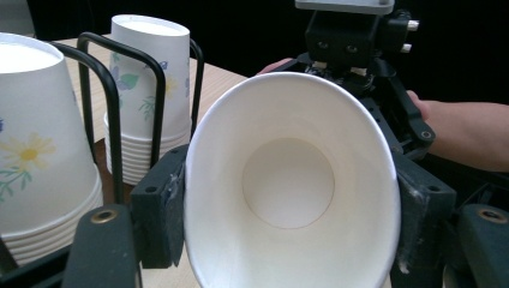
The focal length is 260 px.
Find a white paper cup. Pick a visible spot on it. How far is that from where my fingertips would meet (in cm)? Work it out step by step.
Where the fingertips would meet: at (276, 161), depth ≈ 11.4 cm
White paper cup: at (48, 172), depth ≈ 12.5 cm
Forward = object depth - fingertip depth = 12.5 - 11.4 = 1.1 cm
Right of the fingertips ≈ -10.9 cm
Down from the fingertips ≈ 0.6 cm
Distance = √(forward² + right² + down²) = √(1.1² + (-10.9)² + 0.6²) = 11.0 cm
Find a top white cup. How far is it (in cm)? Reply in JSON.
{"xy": [154, 35], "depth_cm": 17.5}
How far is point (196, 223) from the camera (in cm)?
8.2
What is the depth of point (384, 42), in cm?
16.4
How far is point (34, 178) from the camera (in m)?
0.121
